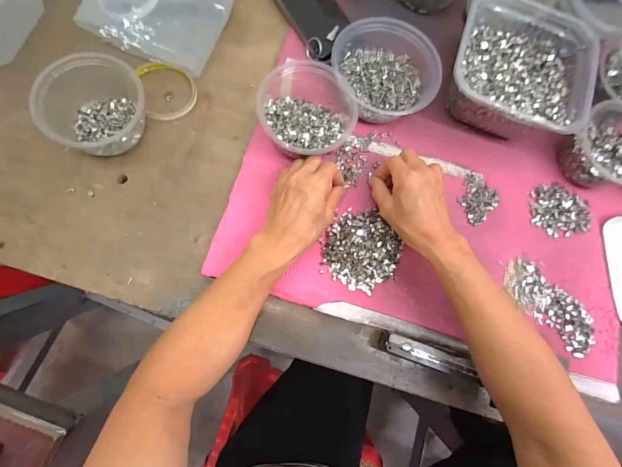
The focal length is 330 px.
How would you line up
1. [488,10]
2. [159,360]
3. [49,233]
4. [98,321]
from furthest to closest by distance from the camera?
[98,321]
[488,10]
[49,233]
[159,360]

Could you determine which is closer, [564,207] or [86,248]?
[86,248]

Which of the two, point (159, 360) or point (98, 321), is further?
point (98, 321)

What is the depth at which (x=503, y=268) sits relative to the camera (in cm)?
43.2

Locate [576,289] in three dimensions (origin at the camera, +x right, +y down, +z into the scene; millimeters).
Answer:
(341, 73, 435)

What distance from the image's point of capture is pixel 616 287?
0.45 metres

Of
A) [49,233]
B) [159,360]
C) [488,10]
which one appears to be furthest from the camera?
[488,10]

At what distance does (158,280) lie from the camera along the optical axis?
14.87 inches

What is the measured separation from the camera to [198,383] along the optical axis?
1.060ft

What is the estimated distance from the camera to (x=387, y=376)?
39.2 cm

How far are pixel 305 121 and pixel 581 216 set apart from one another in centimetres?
38.7

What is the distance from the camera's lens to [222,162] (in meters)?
0.43

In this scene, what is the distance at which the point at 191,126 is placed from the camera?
0.43 meters

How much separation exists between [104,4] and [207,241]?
327mm

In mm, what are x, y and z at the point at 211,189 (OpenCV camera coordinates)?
(-127, -56, 414)

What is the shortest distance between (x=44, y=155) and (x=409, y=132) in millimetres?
466

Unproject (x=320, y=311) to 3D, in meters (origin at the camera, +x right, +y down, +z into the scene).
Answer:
(0.010, 0.093, 0.389)

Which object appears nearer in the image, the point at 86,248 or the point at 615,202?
the point at 86,248

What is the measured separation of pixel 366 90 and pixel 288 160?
135 mm

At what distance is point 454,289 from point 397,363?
12.1 centimetres

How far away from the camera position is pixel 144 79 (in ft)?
1.45

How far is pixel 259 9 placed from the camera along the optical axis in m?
0.47

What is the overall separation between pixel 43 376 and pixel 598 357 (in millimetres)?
1272
